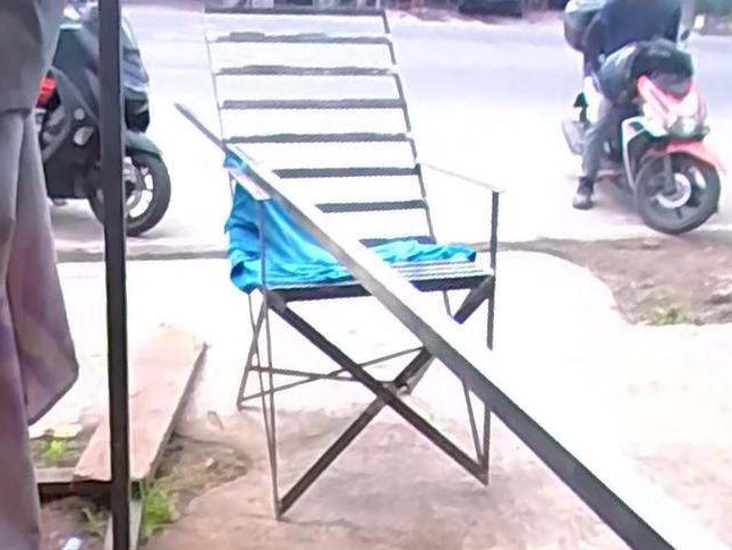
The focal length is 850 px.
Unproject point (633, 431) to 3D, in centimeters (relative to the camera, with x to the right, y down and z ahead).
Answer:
(61.5, 35.9, 195.0)

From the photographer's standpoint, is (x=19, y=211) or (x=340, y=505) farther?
(x=340, y=505)

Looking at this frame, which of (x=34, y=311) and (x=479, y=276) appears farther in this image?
(x=479, y=276)

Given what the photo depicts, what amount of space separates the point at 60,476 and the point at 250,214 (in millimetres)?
622

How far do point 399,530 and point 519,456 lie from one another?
36.1 centimetres

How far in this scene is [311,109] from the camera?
1.859 m

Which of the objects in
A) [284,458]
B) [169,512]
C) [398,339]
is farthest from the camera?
[398,339]

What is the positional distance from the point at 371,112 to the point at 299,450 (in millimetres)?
746

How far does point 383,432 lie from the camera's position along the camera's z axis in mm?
1883

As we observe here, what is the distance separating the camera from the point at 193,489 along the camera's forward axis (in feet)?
5.288

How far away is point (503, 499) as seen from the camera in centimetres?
162.0

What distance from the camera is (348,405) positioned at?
77.64 inches

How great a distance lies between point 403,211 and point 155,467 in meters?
0.731

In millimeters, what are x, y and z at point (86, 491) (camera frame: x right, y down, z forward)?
(-500, 387, 1511)

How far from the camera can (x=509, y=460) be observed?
174.4 cm

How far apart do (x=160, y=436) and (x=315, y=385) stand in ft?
1.279

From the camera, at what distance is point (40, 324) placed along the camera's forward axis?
1256mm

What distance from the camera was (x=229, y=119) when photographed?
1.824m

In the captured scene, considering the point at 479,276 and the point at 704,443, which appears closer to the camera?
the point at 479,276

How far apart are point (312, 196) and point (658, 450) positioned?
945 mm

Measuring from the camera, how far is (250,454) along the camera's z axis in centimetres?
170.3

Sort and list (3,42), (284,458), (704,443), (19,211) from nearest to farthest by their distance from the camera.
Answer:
(3,42)
(19,211)
(284,458)
(704,443)

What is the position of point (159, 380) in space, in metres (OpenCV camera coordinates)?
(-0.470, 0.239, 1.924)
